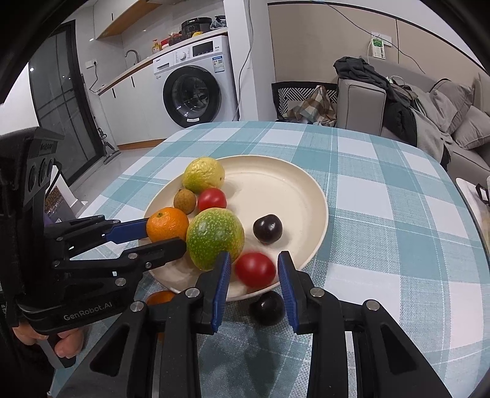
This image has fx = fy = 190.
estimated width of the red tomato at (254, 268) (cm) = 3
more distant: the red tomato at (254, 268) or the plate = plate
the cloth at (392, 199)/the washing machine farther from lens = washing machine
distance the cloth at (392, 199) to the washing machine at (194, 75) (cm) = 124
